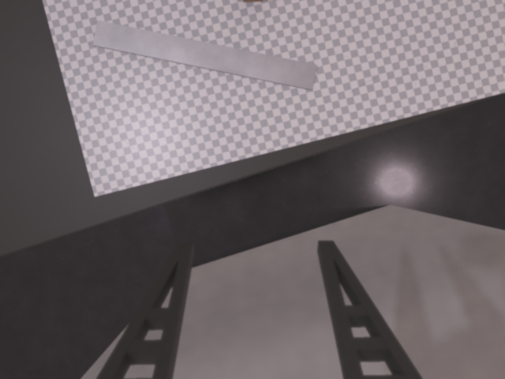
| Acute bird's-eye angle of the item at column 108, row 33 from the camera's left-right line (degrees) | 12 |
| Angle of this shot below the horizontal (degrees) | 88 |
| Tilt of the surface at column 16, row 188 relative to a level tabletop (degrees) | 0 |
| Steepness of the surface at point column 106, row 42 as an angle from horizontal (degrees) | 0 |
